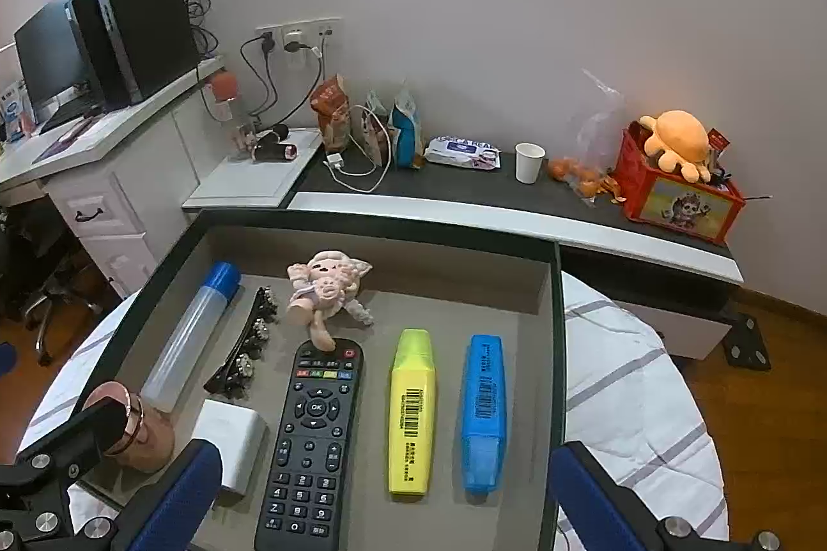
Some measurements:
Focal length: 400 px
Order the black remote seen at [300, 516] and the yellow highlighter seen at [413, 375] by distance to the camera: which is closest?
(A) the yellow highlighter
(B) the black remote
B
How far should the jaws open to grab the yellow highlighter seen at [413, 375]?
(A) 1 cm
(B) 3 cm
B
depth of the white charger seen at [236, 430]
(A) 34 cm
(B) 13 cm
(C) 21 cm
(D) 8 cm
C
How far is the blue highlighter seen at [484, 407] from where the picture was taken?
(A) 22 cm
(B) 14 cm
A
